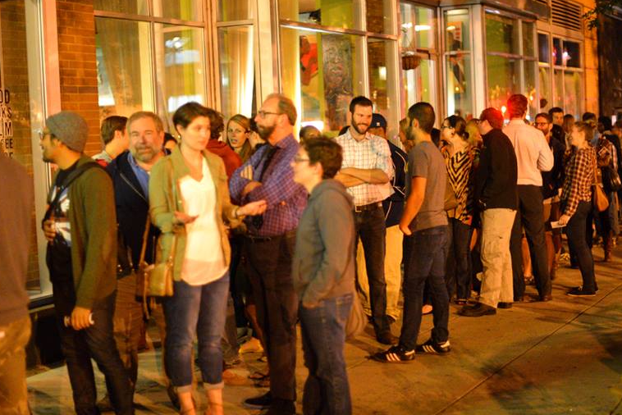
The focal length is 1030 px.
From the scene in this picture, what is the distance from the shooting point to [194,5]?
1253cm

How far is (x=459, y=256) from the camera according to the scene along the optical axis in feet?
35.6

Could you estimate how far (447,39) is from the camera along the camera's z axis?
19.7 meters

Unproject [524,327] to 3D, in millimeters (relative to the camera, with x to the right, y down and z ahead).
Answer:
(2052, 1154, 9853)

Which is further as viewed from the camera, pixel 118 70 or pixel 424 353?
pixel 118 70

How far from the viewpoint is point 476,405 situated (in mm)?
7199

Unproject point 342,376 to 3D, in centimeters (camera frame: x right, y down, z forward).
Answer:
(19, 101, 615)

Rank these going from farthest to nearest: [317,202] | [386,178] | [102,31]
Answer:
[102,31] → [386,178] → [317,202]

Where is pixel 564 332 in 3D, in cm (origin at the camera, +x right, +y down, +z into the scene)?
(237, 117, 959)

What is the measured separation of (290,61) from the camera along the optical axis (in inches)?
533

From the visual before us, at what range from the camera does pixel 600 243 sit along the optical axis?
1632 centimetres

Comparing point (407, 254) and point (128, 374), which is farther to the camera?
point (407, 254)

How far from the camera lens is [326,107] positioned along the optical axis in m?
14.5

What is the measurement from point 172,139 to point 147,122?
1552 millimetres

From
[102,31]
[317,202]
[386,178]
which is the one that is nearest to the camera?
[317,202]

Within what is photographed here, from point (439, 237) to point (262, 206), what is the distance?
7.83 ft

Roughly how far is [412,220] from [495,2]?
1252cm

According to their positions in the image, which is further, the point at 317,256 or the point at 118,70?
the point at 118,70

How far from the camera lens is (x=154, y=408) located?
730 cm

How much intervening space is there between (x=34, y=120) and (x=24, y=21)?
0.92m

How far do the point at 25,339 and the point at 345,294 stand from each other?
199 cm

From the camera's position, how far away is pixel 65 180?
5978 mm

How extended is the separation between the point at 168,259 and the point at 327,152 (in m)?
1.14
